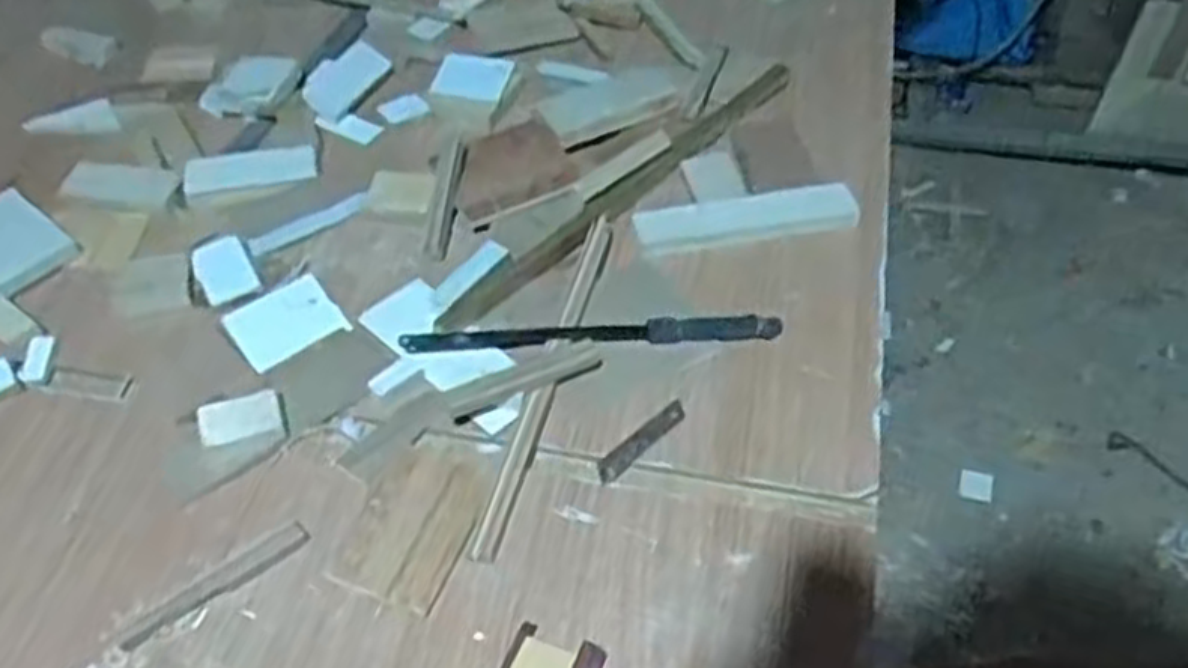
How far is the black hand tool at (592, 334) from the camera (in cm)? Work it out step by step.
Edges: (398, 341), (783, 326)
Real size across the view ~ 31.6 cm
Size in pixels = sqrt((783 - 398)**2 + (341 - 326)**2) = 385 px
Focal length ~ 1040 px
Depth = focal length * real size / size in pixels = 1040 * 31.6 / 385 = 85.4 cm
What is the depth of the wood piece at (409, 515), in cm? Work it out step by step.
Edges: (463, 441), (377, 600)
Real size across the view ~ 13.1 cm
Size in pixels = sqrt((463 - 377)**2 + (600 - 441)**2) = 181 px
Depth = focal length * real size / size in pixels = 1040 * 13.1 / 181 = 75.3 cm
